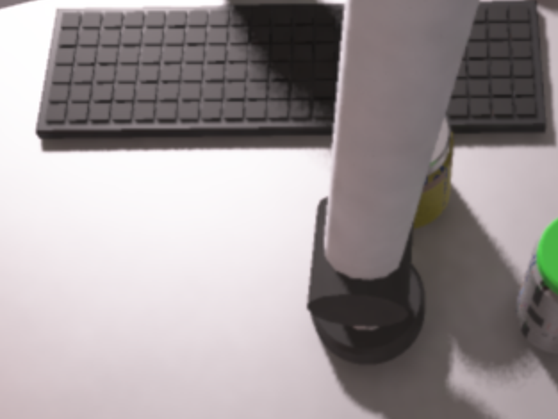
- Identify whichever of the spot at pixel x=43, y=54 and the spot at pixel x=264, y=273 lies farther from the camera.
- The spot at pixel x=43, y=54.
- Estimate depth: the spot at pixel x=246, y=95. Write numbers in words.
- Eighty-one centimetres.
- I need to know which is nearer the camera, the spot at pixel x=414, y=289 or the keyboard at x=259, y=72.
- The spot at pixel x=414, y=289.
